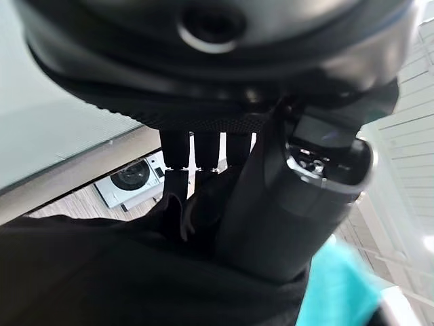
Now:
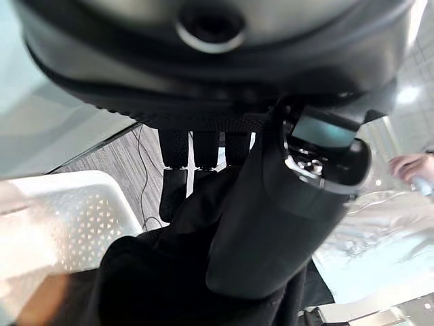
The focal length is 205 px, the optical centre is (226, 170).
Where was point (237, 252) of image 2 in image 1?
on the gripper
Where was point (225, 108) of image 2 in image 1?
on the gripper
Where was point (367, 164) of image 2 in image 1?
on the gripper
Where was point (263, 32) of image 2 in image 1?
on the gripper
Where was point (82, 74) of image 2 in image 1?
on the gripper
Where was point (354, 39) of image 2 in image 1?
on the gripper
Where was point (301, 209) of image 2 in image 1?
on the gripper
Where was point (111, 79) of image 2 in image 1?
on the gripper
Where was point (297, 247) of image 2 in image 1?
on the gripper
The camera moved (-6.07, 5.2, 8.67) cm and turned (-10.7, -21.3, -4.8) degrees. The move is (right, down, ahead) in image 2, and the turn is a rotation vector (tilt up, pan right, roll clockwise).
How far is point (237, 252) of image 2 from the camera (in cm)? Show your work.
Match in image 1: it moves with the camera, so can't triangulate
Estimated depth ≈ 7.2 cm
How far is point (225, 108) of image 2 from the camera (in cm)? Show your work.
Match in image 1: it moves with the camera, so can't triangulate
Estimated depth ≈ 6.5 cm
